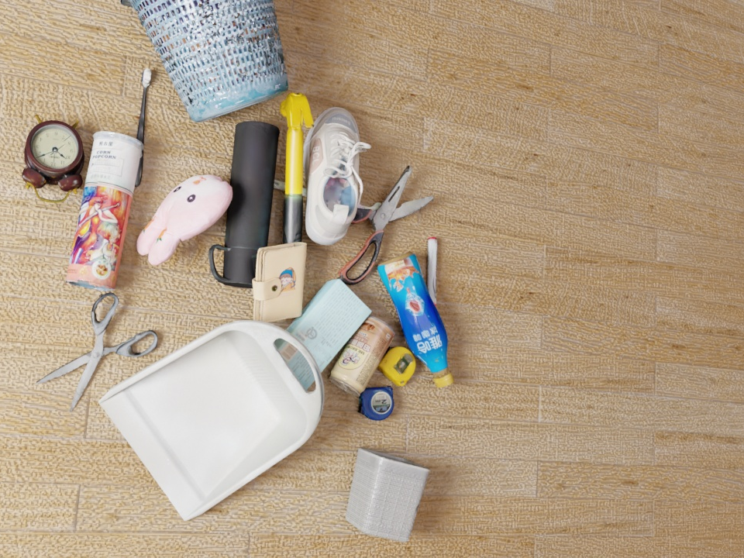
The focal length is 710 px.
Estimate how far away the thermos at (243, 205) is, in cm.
105.5
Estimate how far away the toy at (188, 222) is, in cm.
101.2
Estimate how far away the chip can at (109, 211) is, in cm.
99.5
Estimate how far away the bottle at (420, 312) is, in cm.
113.0
